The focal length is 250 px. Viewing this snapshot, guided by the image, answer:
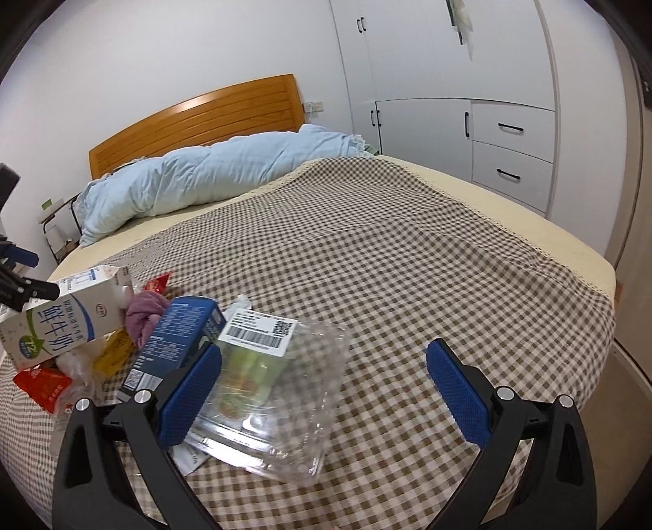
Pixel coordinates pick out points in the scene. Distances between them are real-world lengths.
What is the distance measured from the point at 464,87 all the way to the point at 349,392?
1.256 metres

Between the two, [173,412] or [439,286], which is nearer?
[173,412]

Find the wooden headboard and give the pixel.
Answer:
(196,118)

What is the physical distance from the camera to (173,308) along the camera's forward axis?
0.214 metres

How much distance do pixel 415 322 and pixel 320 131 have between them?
817 millimetres

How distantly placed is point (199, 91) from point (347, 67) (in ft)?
3.631

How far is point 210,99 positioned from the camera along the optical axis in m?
1.299

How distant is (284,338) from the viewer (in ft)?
0.608

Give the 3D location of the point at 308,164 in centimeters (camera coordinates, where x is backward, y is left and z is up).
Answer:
(-71.5, 4.6, 33.5)

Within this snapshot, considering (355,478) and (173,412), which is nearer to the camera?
(173,412)

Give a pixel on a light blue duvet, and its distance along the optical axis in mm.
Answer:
(212, 175), 711 mm

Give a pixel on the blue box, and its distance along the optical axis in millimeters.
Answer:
(175, 338), 181 millimeters

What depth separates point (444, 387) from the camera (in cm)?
9.6

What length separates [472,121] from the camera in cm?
83.4

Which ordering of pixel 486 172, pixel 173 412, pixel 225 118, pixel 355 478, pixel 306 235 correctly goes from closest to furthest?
pixel 173 412
pixel 355 478
pixel 306 235
pixel 486 172
pixel 225 118

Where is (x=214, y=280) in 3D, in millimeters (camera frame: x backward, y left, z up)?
(-376, 174, -9)

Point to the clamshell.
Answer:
[285, 391]

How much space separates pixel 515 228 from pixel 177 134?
6.255ft

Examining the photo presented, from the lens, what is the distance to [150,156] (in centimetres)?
133.0

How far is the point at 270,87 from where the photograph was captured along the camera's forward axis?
137.8 centimetres

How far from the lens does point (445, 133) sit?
1025mm
